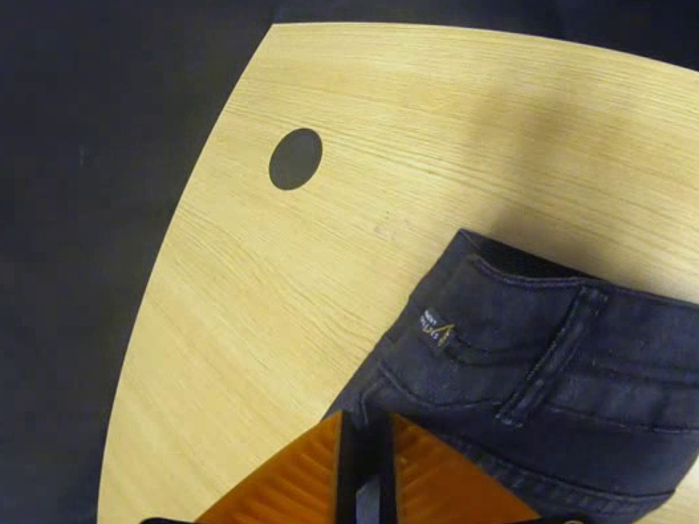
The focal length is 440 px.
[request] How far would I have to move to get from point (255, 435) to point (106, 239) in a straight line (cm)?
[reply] 24 centimetres
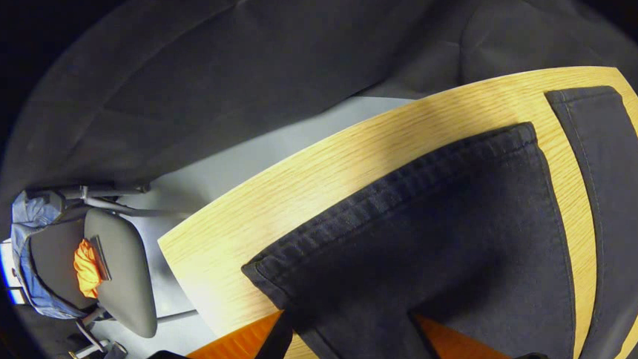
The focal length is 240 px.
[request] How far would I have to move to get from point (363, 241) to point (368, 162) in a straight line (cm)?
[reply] 5 centimetres
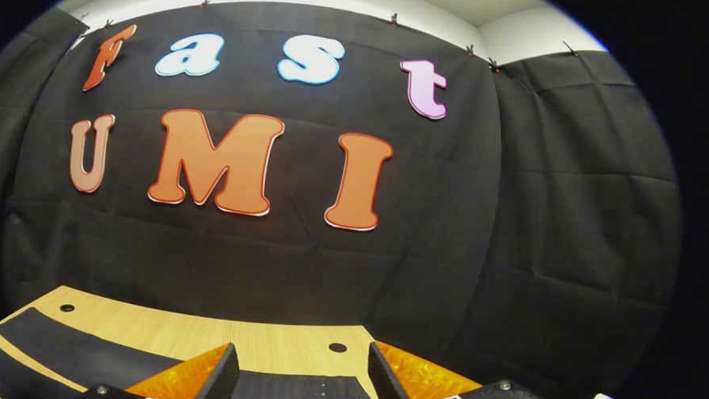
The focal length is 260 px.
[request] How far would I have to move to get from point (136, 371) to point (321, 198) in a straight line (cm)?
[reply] 65 centimetres
